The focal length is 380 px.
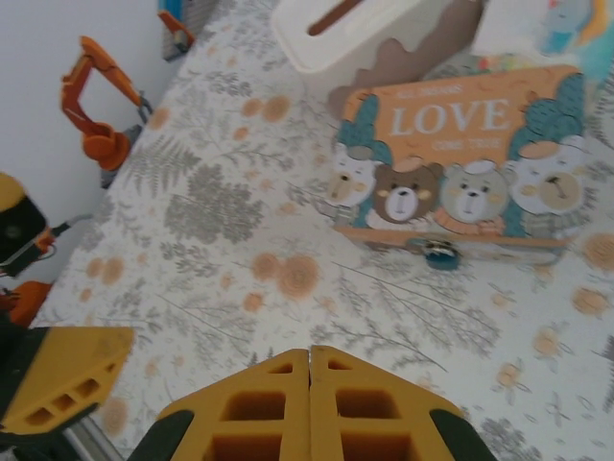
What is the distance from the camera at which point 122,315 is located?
47.3 cm

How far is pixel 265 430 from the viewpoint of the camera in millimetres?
60

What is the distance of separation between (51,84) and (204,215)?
0.317 m

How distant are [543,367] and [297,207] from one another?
25.9cm

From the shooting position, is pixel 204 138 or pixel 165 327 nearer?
pixel 165 327

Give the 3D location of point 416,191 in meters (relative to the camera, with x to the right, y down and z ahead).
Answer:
(0.080, -0.028, 0.276)

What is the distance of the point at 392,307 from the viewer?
0.329m

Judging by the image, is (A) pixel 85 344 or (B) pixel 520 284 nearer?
(A) pixel 85 344

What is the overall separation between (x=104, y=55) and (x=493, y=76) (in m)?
0.566

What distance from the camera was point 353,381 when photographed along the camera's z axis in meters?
0.073

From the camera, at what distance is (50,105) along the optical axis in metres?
0.546

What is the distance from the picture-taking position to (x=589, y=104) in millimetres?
314

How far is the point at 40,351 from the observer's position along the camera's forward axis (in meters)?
0.202

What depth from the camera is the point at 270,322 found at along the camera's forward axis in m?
0.377

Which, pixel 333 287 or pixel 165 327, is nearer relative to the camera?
pixel 333 287

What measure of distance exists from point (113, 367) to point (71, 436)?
340 mm

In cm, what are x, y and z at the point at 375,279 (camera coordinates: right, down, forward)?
(6.1, 4.6, 34.4)

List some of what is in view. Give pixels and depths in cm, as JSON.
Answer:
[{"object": "padlock", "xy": [441, 254], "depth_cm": 29.5}]
